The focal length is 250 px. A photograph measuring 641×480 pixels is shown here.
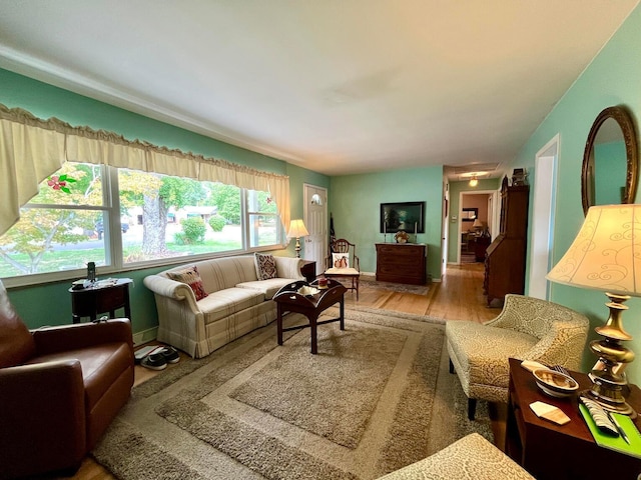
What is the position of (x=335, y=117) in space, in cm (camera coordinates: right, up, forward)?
(16, 138, 285)

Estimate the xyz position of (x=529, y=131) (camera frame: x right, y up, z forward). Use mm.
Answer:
(2730, 1421, 3314)

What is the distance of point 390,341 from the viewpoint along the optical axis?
2.72m

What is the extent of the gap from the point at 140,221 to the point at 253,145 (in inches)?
74.9

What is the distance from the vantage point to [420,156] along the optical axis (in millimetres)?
4578

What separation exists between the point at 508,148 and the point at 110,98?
5273 mm

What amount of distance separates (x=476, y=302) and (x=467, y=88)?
127 inches

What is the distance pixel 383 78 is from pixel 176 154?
2.44 m

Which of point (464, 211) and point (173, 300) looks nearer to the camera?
point (173, 300)

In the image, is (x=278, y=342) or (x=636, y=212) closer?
(x=636, y=212)

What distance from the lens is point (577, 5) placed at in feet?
4.52

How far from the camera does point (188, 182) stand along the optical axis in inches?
130

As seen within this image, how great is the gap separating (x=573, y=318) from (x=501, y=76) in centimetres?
189

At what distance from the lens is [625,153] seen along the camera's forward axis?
1430mm

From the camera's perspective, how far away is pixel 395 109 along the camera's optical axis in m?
2.66

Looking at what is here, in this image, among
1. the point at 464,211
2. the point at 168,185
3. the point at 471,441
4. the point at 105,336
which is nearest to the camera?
the point at 471,441

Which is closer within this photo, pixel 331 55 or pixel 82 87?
pixel 331 55

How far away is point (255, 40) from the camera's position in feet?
5.39

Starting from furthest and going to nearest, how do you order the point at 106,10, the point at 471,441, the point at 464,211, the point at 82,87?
the point at 464,211
the point at 82,87
the point at 106,10
the point at 471,441

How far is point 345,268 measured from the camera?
456 cm

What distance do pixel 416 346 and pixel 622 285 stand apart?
6.50ft

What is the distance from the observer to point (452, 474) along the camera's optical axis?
782mm

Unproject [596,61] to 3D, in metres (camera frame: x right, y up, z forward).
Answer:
(1.96, 1.27, 1.80)
